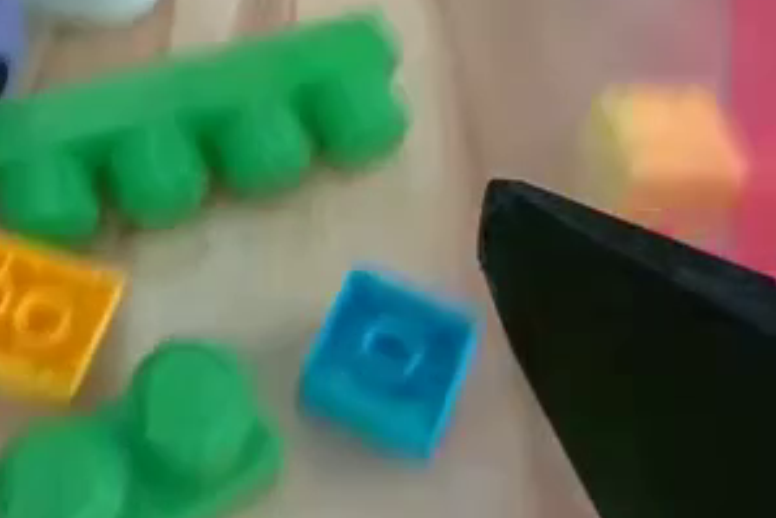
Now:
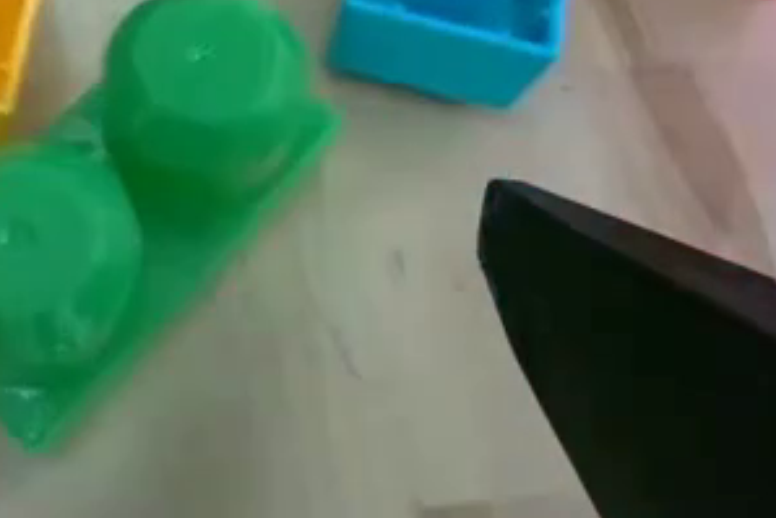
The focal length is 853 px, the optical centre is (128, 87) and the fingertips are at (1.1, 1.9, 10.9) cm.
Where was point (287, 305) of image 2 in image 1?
out of view
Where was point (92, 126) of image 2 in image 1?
[118, 416]
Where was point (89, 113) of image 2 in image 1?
[118, 409]
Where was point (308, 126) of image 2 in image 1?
[252, 451]
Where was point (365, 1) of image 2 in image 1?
[321, 366]
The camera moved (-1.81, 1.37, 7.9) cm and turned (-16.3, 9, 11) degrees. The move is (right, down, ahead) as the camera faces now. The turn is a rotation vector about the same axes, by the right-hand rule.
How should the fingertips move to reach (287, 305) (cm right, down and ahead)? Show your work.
Match in image 1: out of view, so can't triangulate
Depth ≈ 13.0 cm
Right of the camera = (x − centre x) × depth / focal length = (287 − 128) × 13.0 / 853 = 2.4 cm
Down from the camera = (y − centre y) × depth / focal length = (305 − 87) × 13.0 / 853 = 3.3 cm
From the fingertips = (right, down, depth) − fingertips = (2.4, 3.3, 13.0) − (1.1, 1.9, 10.9) = (1.3, 1.4, 2.1) cm
Between the fingers? no
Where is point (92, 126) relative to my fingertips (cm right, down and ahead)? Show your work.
Match in image 1: (118, 416)
Lens distortion: small
Without the rotation = (118, 416) rotated by (16.3, -9, -11) degrees = (25, 170)
Parallax in x = 25 − 92 = -67 px
Pixels from centre = 25 − 128 = -103 px
Depth = (focal length × move right − pixels from centre × move ahead) / parallax = (853 × (-1.81) − (-103) × 7.9) / (-67) = (-1543.93 − (-813.7)) / (-67) = -730.23 / (-67) = 10.9 cm
Right of the camera = (x − centre x) × depth / focal length = (92 − 128) × 10.9 / 853 = -0.5 cm
Down from the camera = (y − centre y) × depth / focal length = (126 − 87) × 10.9 / 853 = 0.5 cm
From the fingertips = (right, down, depth) − fingertips = (-0.5, 0.5, 10.9) − (1.1, 1.9, 10.9) = (-1.6, -1.4, 0.0) cm
Between the fingers? maybe
